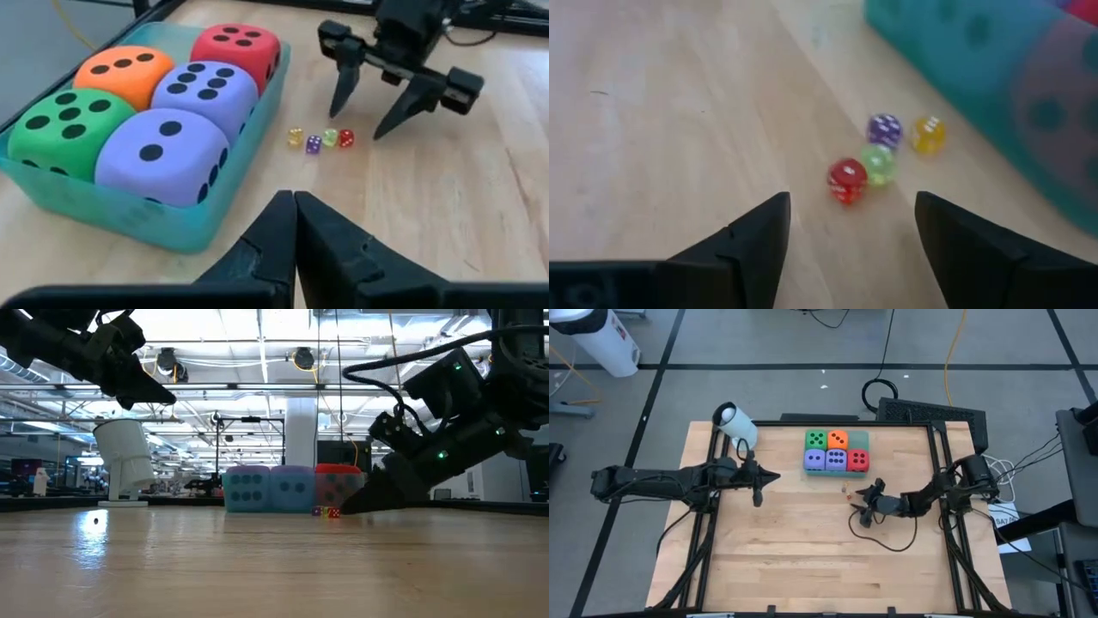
the tray located at (127, 214) camera distance: 27 cm
range to the spot at (23, 59): 202 cm
the spot at (349, 301) observed depth: 6 cm
camera range to the spot at (256, 155): 38 cm
depth reading for the spot at (346, 199): 34 cm
distance from the spot at (395, 78) to the tray located at (127, 214): 31 cm
